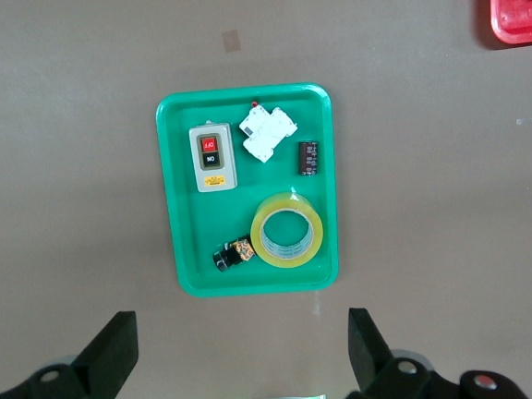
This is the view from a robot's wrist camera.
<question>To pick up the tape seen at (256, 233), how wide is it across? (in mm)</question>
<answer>Around 113 mm, I'd say.</answer>
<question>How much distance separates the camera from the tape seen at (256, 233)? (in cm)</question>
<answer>Looks like 54.9 cm.</answer>
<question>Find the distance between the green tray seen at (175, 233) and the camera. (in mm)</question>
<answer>Around 576 mm.</answer>
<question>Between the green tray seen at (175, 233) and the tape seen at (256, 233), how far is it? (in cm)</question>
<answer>That's roughly 13.3 cm.</answer>
